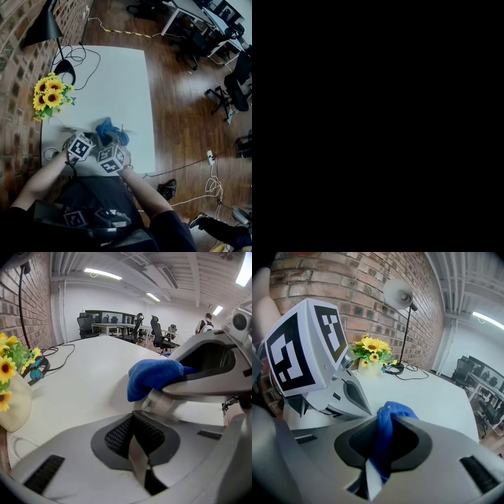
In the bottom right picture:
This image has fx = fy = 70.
**Looking at this photo, what's the depth of the bunched blue cloth located at column 393, row 413? Tell me briefly.**
I'd say 0.097 m.

**whether the surface at column 349, row 400 is farther from the viewer than the surface at column 345, row 321**
no

**Is the surface at column 385, row 411 nearer to the camera than the surface at column 444, row 323, or the other way round? Tell me briefly.**
I'd say the surface at column 385, row 411.

**Find the distance between the surface at column 392, row 391 and the camera. Tell me briefly.**
I'd say 0.273 m.

